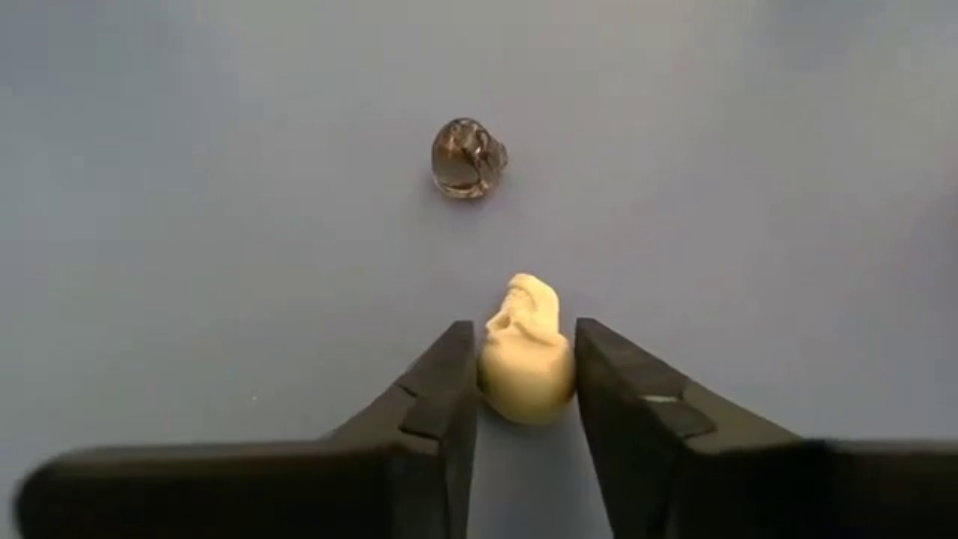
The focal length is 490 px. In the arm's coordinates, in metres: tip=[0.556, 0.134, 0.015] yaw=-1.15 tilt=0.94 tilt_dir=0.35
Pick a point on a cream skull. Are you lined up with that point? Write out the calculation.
Cream skull: pixel (527, 364)
Spot straight below the gripper: (523, 352)
Gap right in the image ≈ -0.001 m
Gap up in the image ≈ -0.006 m
Image right, in the arm's axes = (cos(yaw), sin(yaw)) = (cos(-1.15), sin(-1.15)) = (0.408, -0.913)
Image up, in the arm's axes = (-sin(yaw), cos(yaw)) = (0.913, 0.408)
Move = gap right · image right + gap up · image up = -0.001 · (0.408, -0.913) + (-0.006) · (0.913, 0.408) = (-0.006, -0.002) m
Target = tip + move = (0.556, 0.134) + (-0.006, -0.002) = (0.550, 0.132) m
Length of the move = √((-0.006)² + (-0.002)²) = 0.006 m
Lined up (within 0.02 m)? 0.006 < 0.02, so yes
